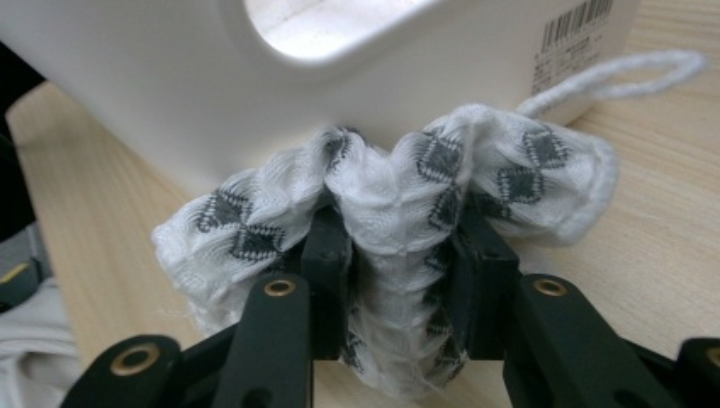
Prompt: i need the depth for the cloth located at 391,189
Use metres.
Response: Maybe 0.078 m.

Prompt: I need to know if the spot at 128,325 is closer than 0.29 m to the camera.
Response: Yes.

